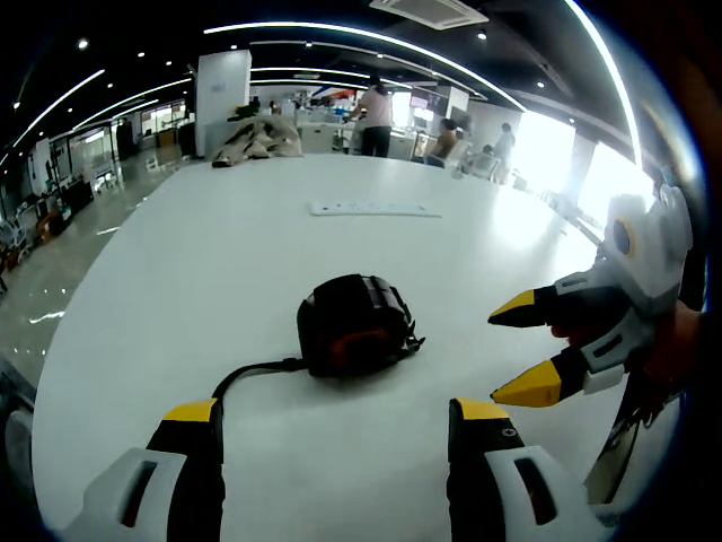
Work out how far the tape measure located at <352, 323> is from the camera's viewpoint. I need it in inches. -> Around 6.0 in
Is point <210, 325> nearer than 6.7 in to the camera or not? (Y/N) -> N
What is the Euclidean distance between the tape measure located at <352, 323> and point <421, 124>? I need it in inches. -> Around 154.6 in
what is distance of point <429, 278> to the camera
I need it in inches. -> Around 12.7 in
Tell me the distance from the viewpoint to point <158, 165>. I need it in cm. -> Around 317.2 cm
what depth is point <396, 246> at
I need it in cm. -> Around 37.7 cm
